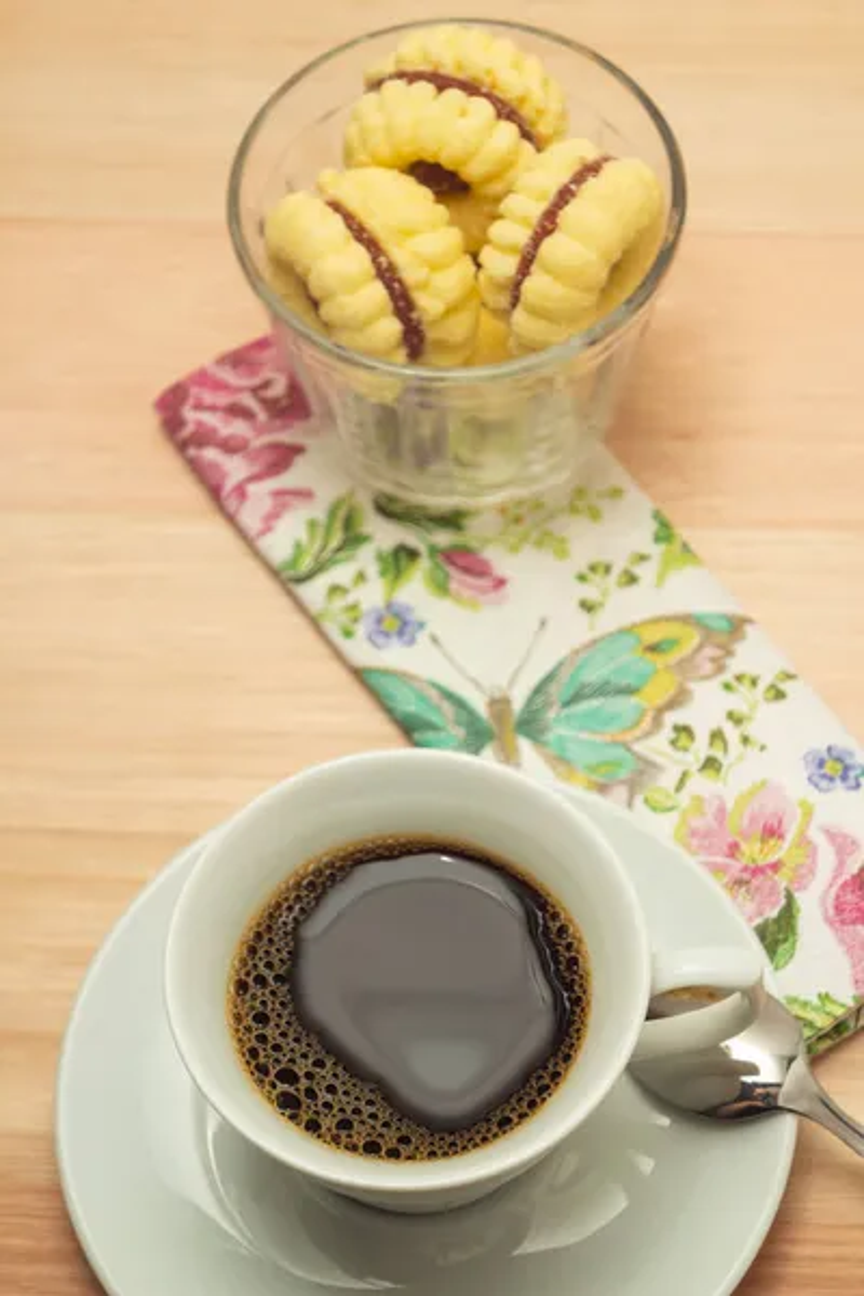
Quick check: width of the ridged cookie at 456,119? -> around 4 cm
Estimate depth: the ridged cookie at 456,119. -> around 47 cm
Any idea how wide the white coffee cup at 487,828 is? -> around 8 cm
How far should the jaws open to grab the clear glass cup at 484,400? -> around 9 cm
